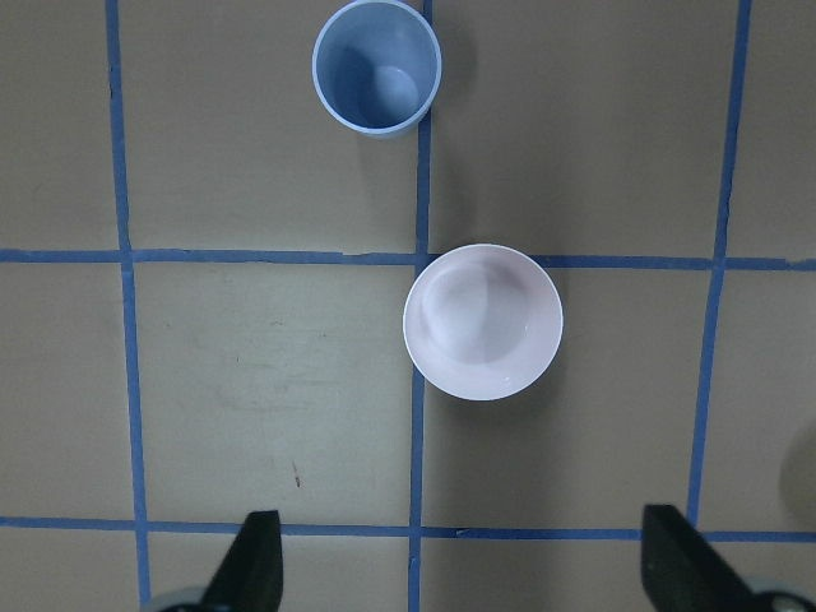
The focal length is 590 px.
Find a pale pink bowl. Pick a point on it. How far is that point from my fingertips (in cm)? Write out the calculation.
Where the fingertips would meet: at (457, 520), depth ~ 16.0 cm
Pale pink bowl: at (482, 321), depth ~ 48.5 cm
Ahead = object depth - fingertip depth = 48.5 - 16.0 = 32.5 cm
Right of the fingertips ~ 4.6 cm
Down from the fingertips ~ -4.6 cm
Distance = sqrt(ahead**2 + right**2 + down**2) = sqrt(32.5**2 + 4.6**2 + (-4.6)**2) = 33.1 cm
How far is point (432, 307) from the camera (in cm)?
48.3
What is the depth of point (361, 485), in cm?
51.1
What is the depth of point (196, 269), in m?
0.482
